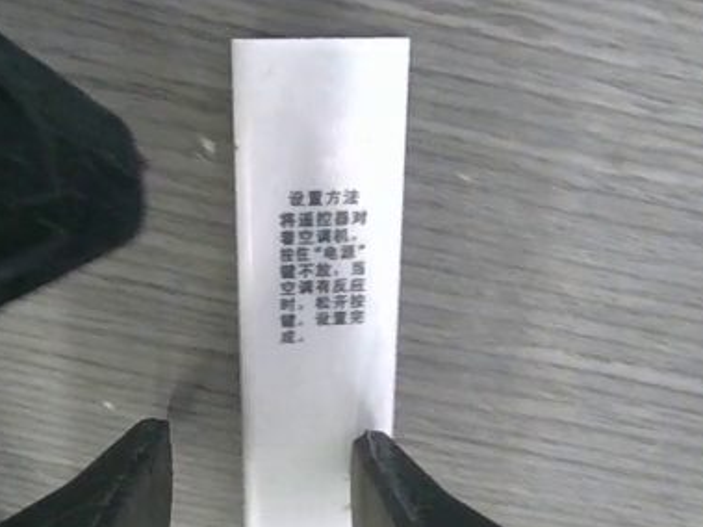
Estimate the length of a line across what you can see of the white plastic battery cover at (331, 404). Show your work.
Actual size ≈ 2.8 cm
Edges: (243, 404), (392, 404)
Size in the image = 392 − 243 = 149 px
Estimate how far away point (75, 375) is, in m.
0.154
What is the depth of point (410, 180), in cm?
13.9
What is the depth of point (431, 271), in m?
0.145
